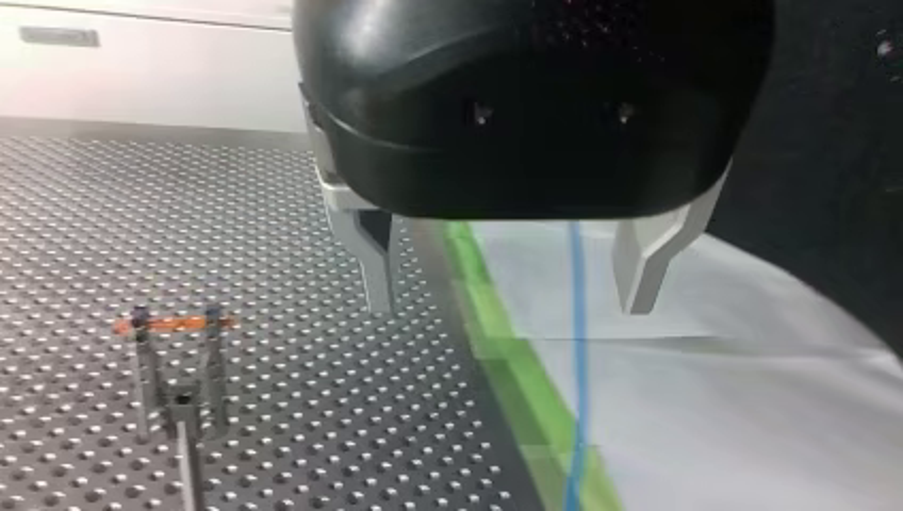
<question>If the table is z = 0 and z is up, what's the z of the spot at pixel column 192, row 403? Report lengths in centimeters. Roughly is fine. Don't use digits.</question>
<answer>Twelve centimetres.</answer>
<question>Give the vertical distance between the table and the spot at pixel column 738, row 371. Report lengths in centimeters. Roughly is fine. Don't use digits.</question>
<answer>Zero centimetres.</answer>
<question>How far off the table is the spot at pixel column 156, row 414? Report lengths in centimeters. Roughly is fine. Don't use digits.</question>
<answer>Twelve centimetres.</answer>
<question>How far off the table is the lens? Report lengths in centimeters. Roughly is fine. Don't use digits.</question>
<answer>Thirty-one centimetres.</answer>
